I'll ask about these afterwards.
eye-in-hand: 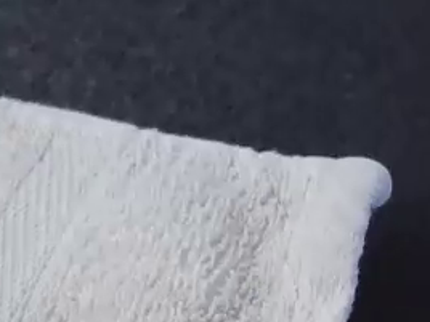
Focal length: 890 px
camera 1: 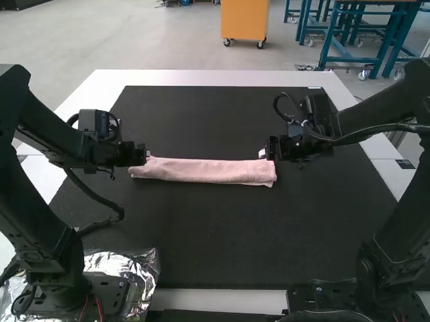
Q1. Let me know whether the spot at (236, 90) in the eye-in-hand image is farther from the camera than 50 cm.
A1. no

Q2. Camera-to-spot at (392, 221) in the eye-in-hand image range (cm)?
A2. 19.8

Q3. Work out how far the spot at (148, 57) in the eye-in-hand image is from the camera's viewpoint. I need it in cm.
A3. 22.5

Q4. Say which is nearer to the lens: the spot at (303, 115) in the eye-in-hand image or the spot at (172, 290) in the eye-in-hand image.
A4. spot at (172, 290) in the eye-in-hand image

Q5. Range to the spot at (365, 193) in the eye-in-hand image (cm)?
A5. 17.3

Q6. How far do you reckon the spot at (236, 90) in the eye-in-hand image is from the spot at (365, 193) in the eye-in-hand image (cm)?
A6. 5.5

